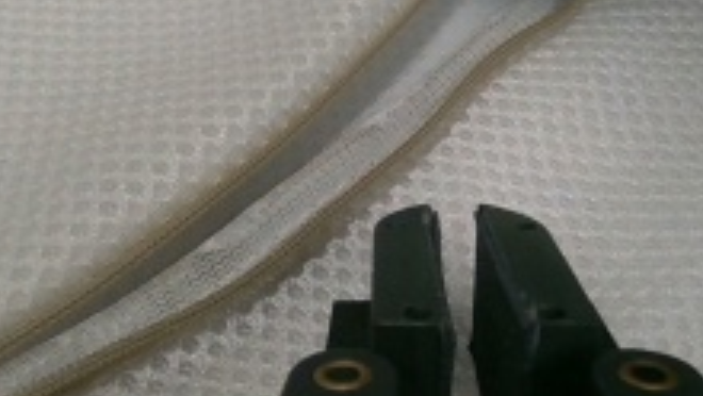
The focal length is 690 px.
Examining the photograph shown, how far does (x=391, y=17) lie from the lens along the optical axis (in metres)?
0.146

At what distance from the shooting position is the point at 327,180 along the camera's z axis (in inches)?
4.88

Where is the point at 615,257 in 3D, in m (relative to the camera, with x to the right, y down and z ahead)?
(0.044, 0.010, 0.113)

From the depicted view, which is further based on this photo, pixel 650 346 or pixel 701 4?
pixel 701 4

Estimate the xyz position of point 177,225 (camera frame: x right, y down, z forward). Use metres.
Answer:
(-0.027, 0.004, 0.108)

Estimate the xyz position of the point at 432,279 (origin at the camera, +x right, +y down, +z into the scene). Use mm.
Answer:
(10, 10, 84)

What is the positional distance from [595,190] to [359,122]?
47 mm

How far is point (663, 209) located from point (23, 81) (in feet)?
0.405

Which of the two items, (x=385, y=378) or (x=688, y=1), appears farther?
(x=688, y=1)

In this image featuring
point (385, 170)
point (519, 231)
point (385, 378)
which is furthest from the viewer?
point (385, 170)

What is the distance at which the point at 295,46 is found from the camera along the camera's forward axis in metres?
0.134

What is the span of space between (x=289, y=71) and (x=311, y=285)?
0.139 feet

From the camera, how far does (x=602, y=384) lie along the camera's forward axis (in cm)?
6.6

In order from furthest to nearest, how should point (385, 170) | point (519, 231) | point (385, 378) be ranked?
point (385, 170) → point (519, 231) → point (385, 378)

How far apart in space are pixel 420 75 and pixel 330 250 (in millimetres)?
52

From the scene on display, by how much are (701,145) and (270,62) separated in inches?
3.32

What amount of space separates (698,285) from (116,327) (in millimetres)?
90

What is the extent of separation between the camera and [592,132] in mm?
135

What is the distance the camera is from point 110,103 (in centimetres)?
13.1

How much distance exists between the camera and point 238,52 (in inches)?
5.37

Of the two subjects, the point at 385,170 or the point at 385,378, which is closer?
the point at 385,378

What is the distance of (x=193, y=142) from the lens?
4.55 inches

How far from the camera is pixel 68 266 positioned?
98mm
